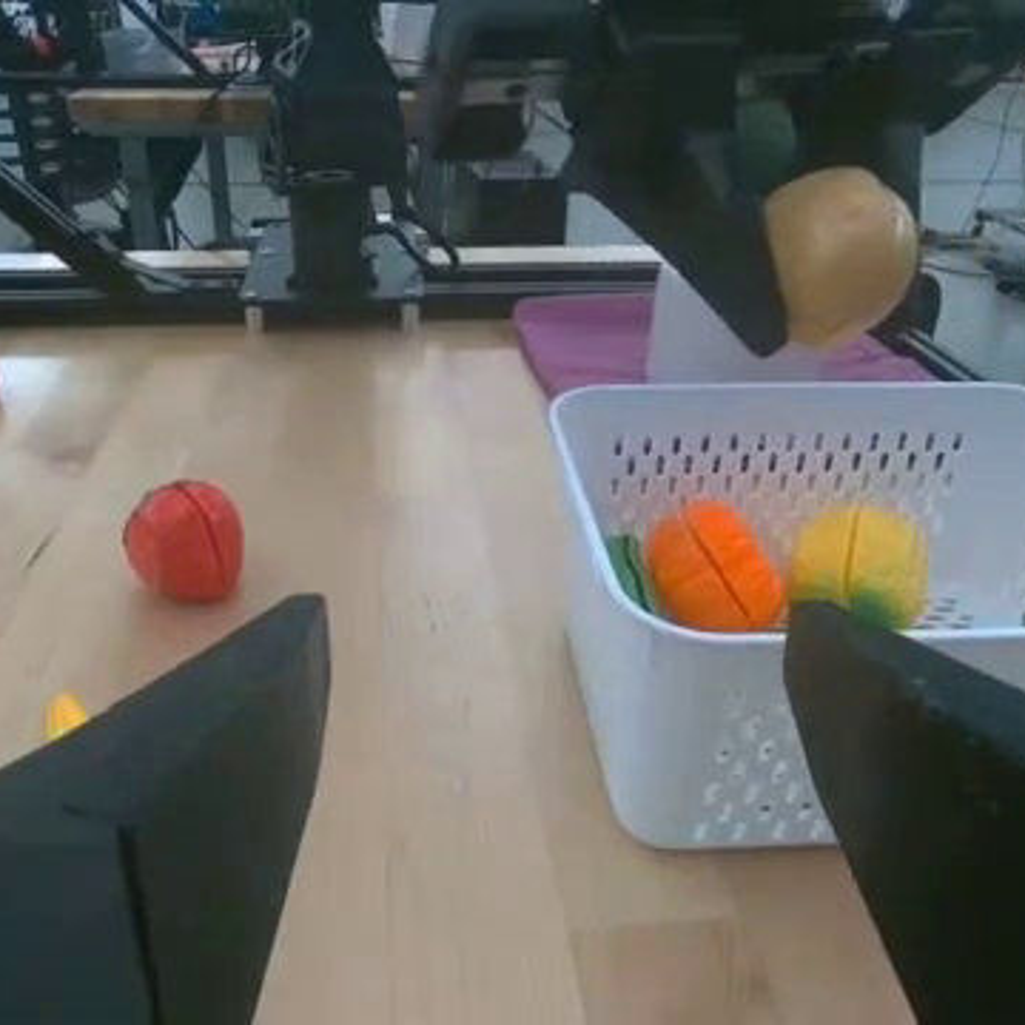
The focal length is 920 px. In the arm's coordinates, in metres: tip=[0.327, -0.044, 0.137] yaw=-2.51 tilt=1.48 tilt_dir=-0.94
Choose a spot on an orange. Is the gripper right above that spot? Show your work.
Orange: at (718, 565)
Going straight down, the gripper lands: below the image
Offset right in the image: about 0.077 m
Offset up in the image: about 0.188 m
Image right, in the arm's axes = (cos(yaw), sin(yaw)) = (cos(-2.51), sin(-2.51)) = (-0.807, -0.590)
Image up, in the arm's axes = (-sin(yaw), cos(yaw)) = (0.590, -0.807)
Move = offset right * image right + offset up * image up = 0.077 * (-0.807, -0.590) + 0.188 * (0.590, -0.807) = (0.049, -0.197) m
New position = tip + move = (0.327, -0.044) + (0.049, -0.197) = (0.376, -0.241) m
Length of the move = sqrt(0.049^2 + (-0.197)^2) = 0.203 m
Lined up (within 0.02 m)? 0.203 >= 0.02, so no
